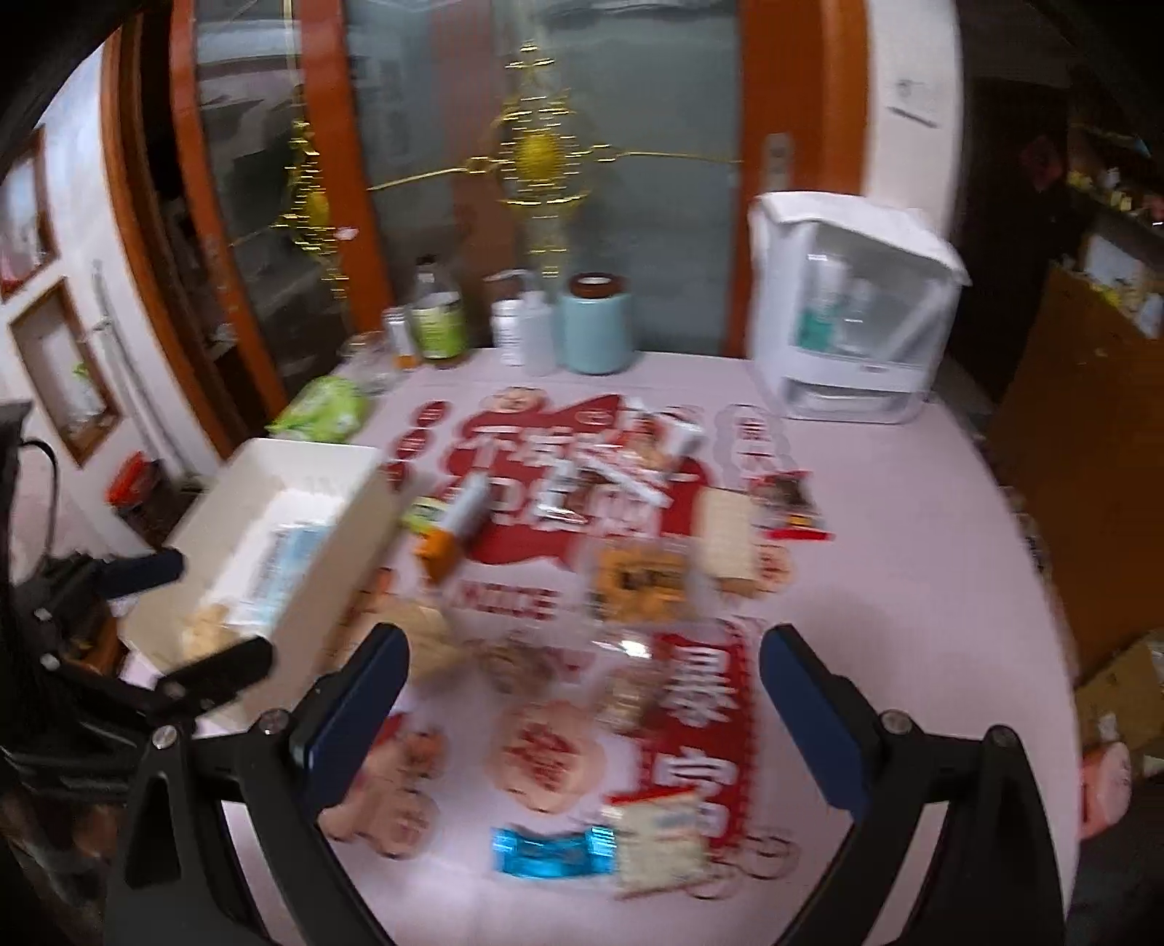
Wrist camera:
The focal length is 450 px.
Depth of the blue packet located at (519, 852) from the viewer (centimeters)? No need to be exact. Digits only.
24
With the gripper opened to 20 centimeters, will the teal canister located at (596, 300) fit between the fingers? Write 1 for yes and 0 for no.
1
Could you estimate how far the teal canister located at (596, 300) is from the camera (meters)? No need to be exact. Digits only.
0.57
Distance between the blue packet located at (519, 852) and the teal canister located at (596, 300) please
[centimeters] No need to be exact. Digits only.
62
